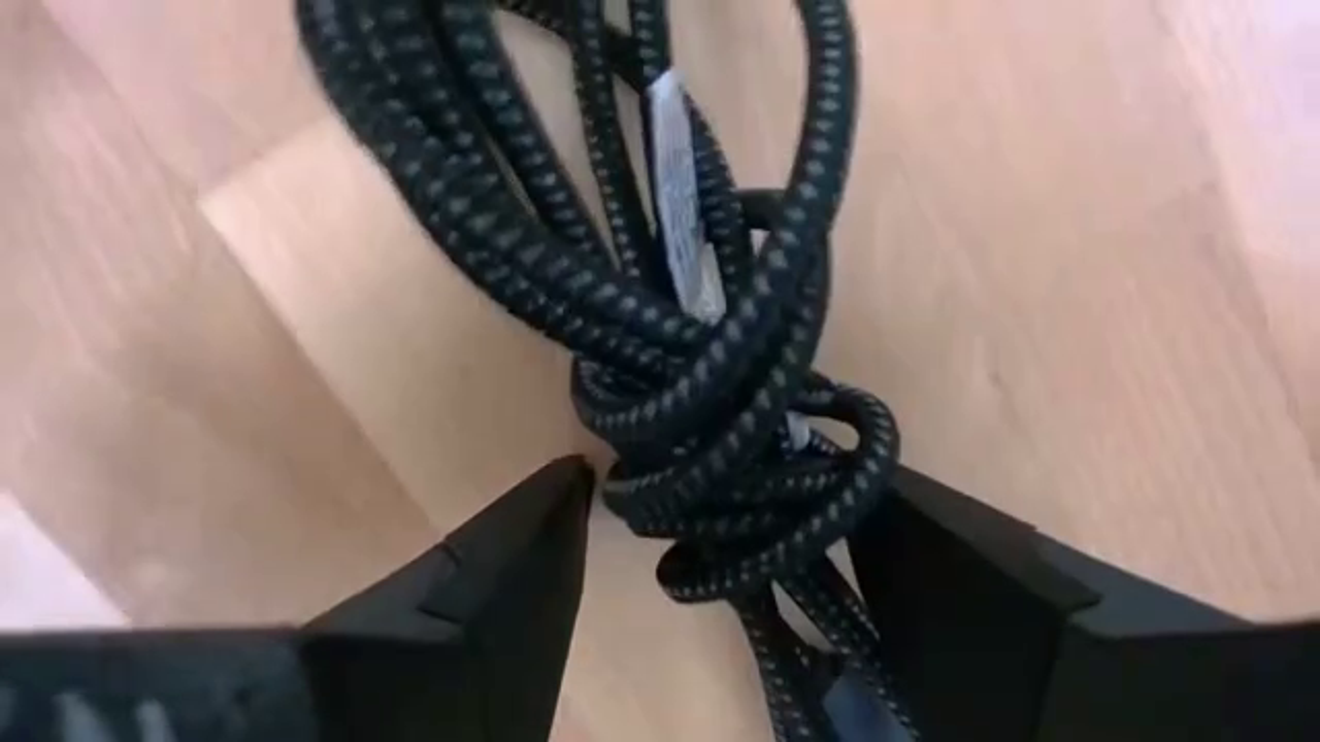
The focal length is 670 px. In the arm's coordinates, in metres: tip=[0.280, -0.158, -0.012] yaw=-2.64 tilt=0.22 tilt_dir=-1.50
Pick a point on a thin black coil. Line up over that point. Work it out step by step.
Thin black coil: pixel (689, 384)
Where the gripper would land: (723, 486)
Gap right in the picture ≈ -0.009 m
Gap up in the picture ≈ 0.022 m
Picture right, in the arm's axes = (cos(yaw), sin(yaw)) = (cos(-2.64), sin(-2.64)) = (-0.877, -0.481)
Picture up, in the arm's axes = (-sin(yaw), cos(yaw)) = (0.481, -0.877)
Move = gap right * picture right + gap up * picture up = -0.009 * (-0.877, -0.481) + 0.022 * (0.481, -0.877) = (0.018, -0.015) m
Goal = tip + move = (0.280, -0.158) + (0.018, -0.015) = (0.298, -0.173) m
Distance to move = sqrt(0.018^2 + (-0.015)^2) = 0.023 m
Lined up before the move (within 0.02 m)? 0.023 >= 0.02, so no
